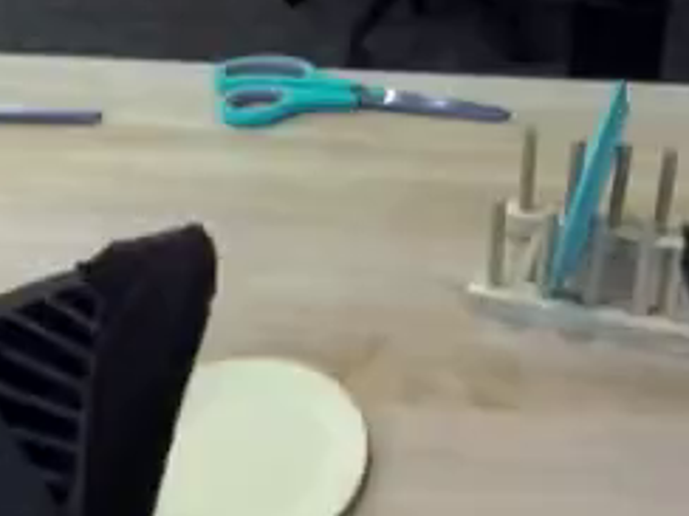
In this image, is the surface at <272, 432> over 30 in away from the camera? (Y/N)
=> N
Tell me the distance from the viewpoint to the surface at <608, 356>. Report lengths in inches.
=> 20.3 in
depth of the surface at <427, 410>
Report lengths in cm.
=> 49.8 cm
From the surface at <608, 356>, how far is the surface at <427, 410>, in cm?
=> 9.7 cm
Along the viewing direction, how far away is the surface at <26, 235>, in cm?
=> 61.8 cm
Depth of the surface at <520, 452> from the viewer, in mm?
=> 475 mm
